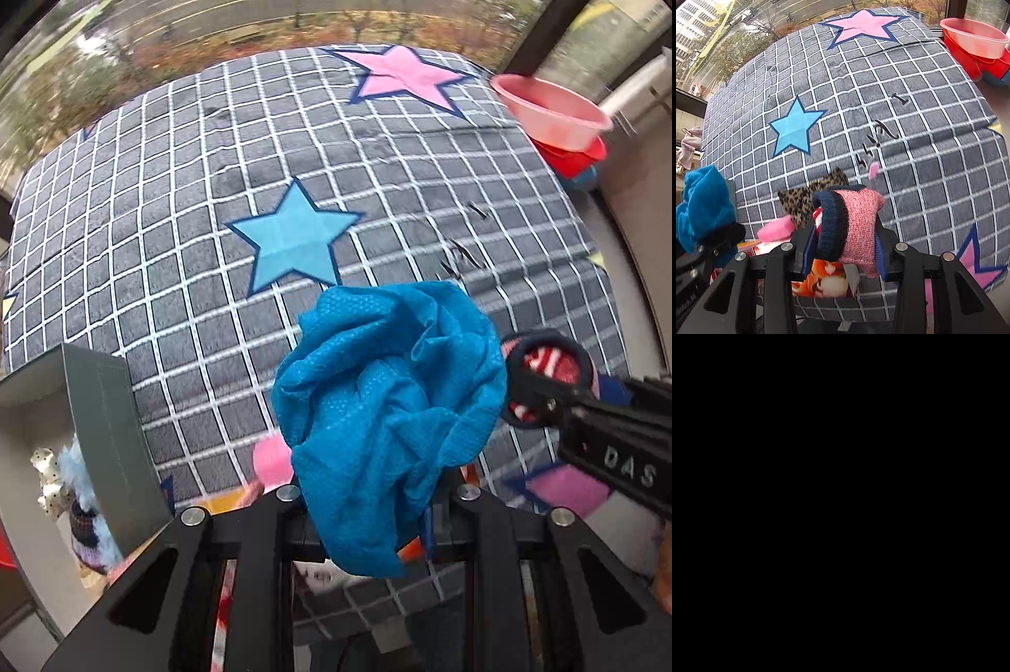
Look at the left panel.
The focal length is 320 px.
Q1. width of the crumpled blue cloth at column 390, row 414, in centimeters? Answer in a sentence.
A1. The real width of the crumpled blue cloth at column 390, row 414 is roughly 5.3 cm.

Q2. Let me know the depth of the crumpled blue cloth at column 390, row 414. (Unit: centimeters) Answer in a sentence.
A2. The crumpled blue cloth at column 390, row 414 appears at a camera distance of 7.2 cm.

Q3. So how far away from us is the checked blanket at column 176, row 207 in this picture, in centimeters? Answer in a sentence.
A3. The z-distance from the camera to the checked blanket at column 176, row 207 is 25.2 cm.

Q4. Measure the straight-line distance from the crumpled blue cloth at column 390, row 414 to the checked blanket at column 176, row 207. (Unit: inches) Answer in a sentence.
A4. The actual distance between the crumpled blue cloth at column 390, row 414 and the checked blanket at column 176, row 207 is close to 12.6 in.

